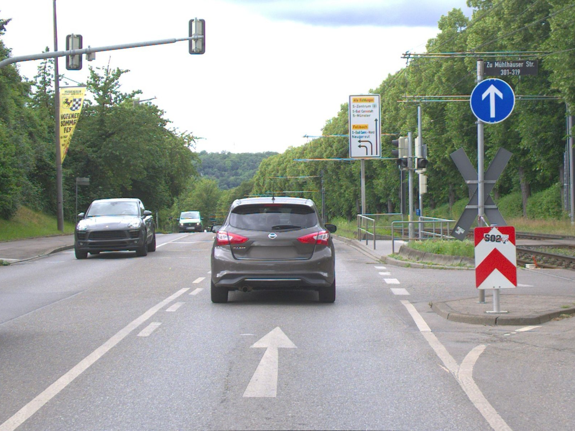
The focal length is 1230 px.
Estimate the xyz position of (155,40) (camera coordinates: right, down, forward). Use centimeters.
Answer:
(-352, -464, 3290)

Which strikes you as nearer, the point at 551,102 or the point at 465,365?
the point at 465,365

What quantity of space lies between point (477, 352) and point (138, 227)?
22818mm

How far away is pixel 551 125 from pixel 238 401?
1973 inches

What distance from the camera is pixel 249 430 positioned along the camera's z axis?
802 cm

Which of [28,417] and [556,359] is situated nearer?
[28,417]

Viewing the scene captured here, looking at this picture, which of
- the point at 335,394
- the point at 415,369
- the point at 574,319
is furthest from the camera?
the point at 574,319

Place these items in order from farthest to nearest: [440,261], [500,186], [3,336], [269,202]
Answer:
[500,186], [440,261], [269,202], [3,336]

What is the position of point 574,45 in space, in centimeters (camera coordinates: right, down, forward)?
(1149, -677, 4914)

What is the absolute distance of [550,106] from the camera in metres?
57.8

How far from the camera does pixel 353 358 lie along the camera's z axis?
11.5 metres

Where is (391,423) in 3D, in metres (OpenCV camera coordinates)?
(0.71, 1.40, 8.34)

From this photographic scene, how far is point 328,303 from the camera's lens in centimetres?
1709

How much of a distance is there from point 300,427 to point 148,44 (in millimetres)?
25812

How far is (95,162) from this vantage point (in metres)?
71.1

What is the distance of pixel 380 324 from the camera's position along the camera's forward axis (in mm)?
14690

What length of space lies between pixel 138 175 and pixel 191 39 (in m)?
42.3

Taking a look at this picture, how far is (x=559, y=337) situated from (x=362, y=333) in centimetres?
215

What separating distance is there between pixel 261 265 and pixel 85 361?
5.43 meters

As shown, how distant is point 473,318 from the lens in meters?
14.5

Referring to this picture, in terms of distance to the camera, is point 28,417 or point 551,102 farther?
point 551,102

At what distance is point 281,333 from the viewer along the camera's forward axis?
44.3ft

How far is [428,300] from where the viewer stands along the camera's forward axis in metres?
17.9
